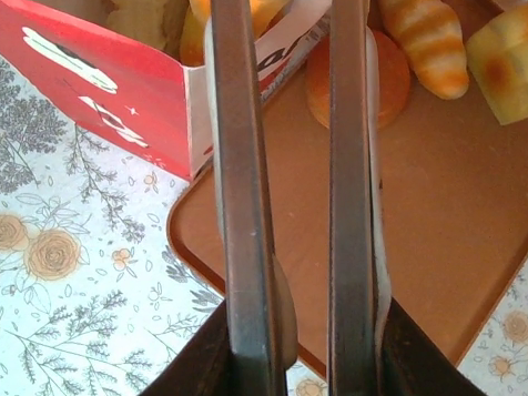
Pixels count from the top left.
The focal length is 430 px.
(1) To lose sight of the croissant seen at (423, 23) as quickly as possible by panning, which way should the camera go, right or left?
Solution: Left.
(2) Suppose the lens faces south horizontally: is the round brown bun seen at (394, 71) more to the west or east of the image centre?
Solution: West.
